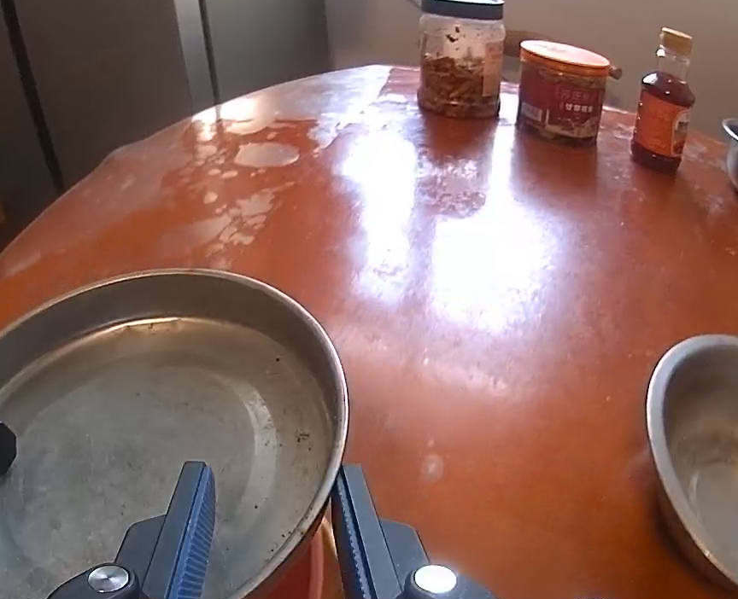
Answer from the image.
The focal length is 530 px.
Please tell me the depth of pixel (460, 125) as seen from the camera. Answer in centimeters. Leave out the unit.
55.2

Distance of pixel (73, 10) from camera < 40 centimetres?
no

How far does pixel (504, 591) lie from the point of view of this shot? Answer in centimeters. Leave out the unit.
18.1

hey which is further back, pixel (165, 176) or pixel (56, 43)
pixel (56, 43)

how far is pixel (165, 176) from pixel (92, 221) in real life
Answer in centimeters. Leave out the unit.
8.7

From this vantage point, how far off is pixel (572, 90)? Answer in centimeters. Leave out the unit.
49.0

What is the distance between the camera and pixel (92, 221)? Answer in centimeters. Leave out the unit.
39.0

